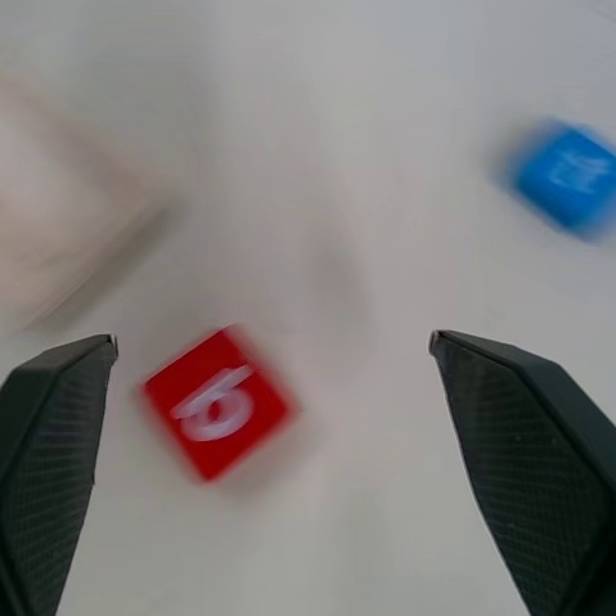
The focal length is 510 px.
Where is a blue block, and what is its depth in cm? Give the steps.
Pixel: (583, 183)
Endpoints: (552, 218), (604, 145)
Size in pixels = sqrt((604 - 552)**2 + (218 - 145)**2) = 90 px
Physical size ~ 3.3 cm
Distance = focal length * physical size / size in pixels = 510 * 3.3 / 90 = 18.7 cm
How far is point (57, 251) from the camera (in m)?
0.182
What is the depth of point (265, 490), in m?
0.147
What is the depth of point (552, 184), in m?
0.178
